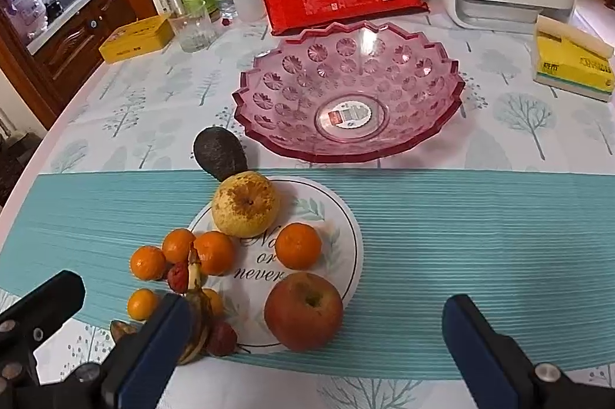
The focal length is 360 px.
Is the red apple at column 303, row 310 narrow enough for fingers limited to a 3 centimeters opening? no
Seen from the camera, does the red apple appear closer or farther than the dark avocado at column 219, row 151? closer
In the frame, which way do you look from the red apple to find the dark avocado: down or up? up
